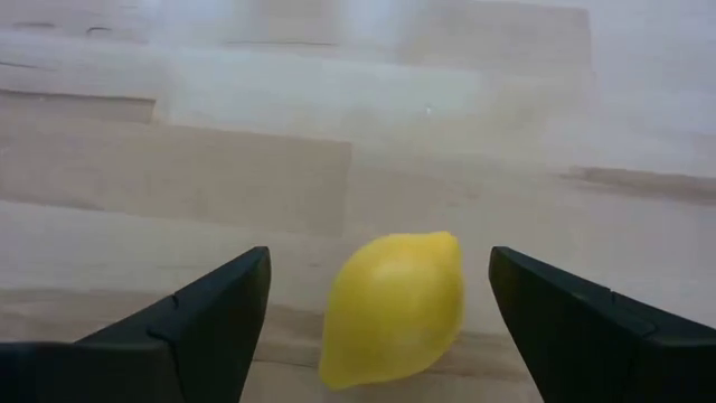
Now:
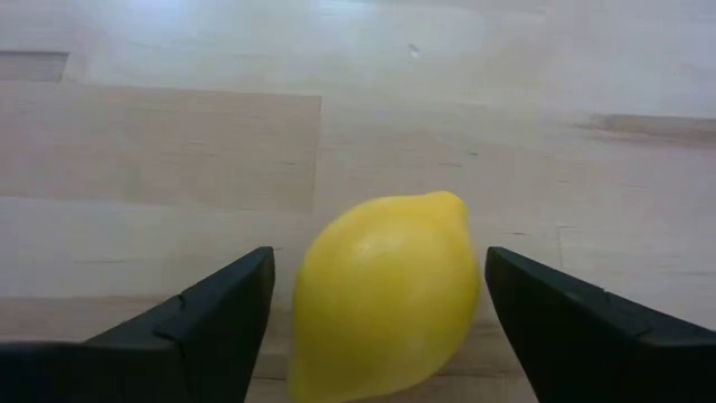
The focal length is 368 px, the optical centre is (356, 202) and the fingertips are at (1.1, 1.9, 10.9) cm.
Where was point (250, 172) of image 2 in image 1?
[293, 202]
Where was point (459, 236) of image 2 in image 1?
[453, 269]
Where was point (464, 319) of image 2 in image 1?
[453, 325]
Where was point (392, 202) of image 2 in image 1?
[402, 238]
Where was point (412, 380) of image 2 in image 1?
[413, 369]
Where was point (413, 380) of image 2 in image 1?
[414, 369]
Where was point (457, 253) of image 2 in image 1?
[450, 281]
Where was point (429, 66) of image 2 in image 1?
[440, 122]
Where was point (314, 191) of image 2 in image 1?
[344, 220]
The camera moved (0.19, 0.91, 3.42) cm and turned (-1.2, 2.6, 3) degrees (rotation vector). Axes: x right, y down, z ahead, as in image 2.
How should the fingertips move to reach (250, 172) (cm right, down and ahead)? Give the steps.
Same point in image 1: (293, 202)
Lens distortion: small
Without the rotation = (293, 202) rotated by (1.2, -2.6, -3) degrees = (276, 198)
Disparity in x = 276 - 250 = 26 px
Pixels from centre = 276 - 356 = -80 px
Depth = (focal length * move right - pixels from centre * move ahead) / disparity = (368 * 0.19 - (-80) * 3.42) / 26 = (69.92 - (-273.6)) / 26 = 343.52 / 26 = 13.2 cm
Right of the camera = (x - centre x) * depth / focal length = (250 - 356) * 13.2 / 368 = -3.8 cm
Down from the camera = (y - centre y) * depth / focal length = (172 - 202) * 13.2 / 368 = -1.1 cm
Offset = (right, down, depth) - fingertips = (-3.8, -1.1, 13.2) - (1.1, 1.9, 10.9) = (-4.9, -3.0, 2.3) cm
If I closed now, would that point be between the fingertips? no
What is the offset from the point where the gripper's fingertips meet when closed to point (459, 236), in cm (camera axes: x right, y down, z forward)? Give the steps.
Same point in image 1: (453, 269)
Lens distortion: small
Without the rotation = (453, 269) rotated by (1.2, -2.6, -3) degrees = (438, 256)
Disparity in x = 438 - 459 = -21 px
Pixels from centre = 438 - 356 = 82 px
Depth = (focal length * move right - pixels from centre * move ahead) / disparity = (368 * 0.19 - 82 * 3.42) / (-21) = (69.92 - 280.44) / (-21) = -210.52 / (-21) = 10.0 cm
Right of the camera = (x - centre x) * depth / focal length = (459 - 356) * 10.0 / 368 = 2.8 cm
Down from the camera = (y - centre y) * depth / focal length = (236 - 202) * 10.0 / 368 = 0.9 cm
Offset = (right, down, depth) - fingertips = (2.8, 0.9, 10.0) - (1.1, 1.9, 10.9) = (1.7, -1.0, -0.9) cm
If I closed now, would that point be between the fingertips? maybe
